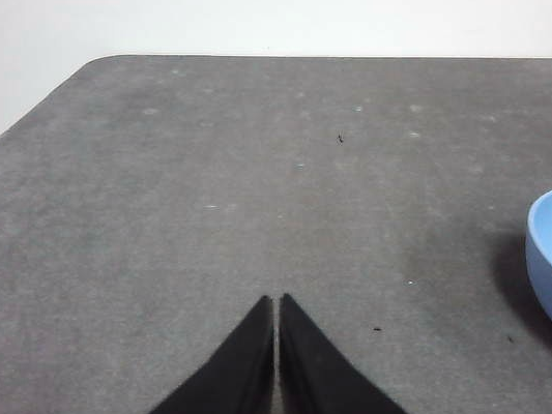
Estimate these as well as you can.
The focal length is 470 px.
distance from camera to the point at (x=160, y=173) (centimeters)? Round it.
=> 41 cm
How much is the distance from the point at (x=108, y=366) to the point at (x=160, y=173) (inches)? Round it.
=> 8 in
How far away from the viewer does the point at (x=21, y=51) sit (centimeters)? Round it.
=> 69 cm
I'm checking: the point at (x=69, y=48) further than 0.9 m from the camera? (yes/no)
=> no
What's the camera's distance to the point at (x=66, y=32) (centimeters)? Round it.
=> 68 cm
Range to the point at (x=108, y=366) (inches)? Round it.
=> 10 in
